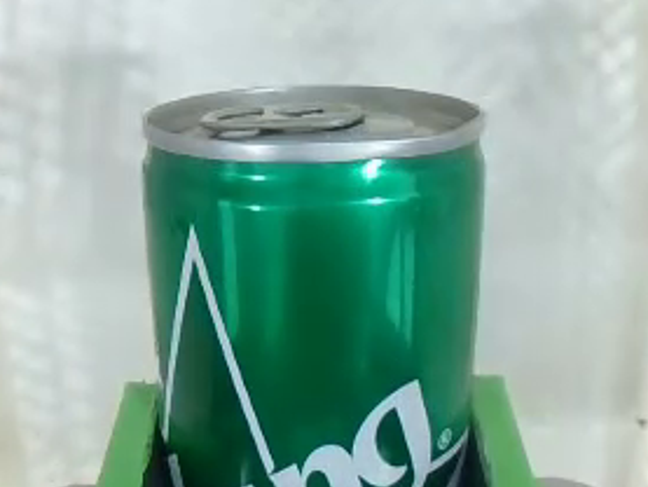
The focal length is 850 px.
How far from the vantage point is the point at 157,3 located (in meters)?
0.242

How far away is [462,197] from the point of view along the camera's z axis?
0.116m

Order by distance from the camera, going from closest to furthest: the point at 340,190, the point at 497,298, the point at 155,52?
the point at 340,190
the point at 155,52
the point at 497,298

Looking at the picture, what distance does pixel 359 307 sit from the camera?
0.364ft

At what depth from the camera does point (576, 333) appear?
281 millimetres

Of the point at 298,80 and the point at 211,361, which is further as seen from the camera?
the point at 298,80

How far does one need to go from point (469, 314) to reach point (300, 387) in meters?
0.028

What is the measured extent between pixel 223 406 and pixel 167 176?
0.033 m

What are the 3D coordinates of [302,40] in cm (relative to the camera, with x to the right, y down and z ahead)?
(-0.6, -6.0, 24.8)

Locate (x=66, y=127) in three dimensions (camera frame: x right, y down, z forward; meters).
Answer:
(-0.079, -0.035, 0.252)

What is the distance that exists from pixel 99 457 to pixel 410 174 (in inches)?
8.52

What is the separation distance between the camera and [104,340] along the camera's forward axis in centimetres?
27.5

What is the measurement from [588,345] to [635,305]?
21 mm

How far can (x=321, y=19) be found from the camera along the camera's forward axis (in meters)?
0.247

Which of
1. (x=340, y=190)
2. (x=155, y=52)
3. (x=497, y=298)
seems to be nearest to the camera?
(x=340, y=190)

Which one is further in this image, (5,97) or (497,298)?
(497,298)

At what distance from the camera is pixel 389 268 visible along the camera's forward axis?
0.111 meters

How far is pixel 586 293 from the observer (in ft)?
0.908

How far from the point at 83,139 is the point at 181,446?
15.5 centimetres

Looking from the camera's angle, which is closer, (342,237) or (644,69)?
(342,237)

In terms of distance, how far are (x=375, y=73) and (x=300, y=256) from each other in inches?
6.04

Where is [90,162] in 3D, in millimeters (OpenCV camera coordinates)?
(-73, -25, 256)

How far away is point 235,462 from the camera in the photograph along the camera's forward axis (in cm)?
11.7
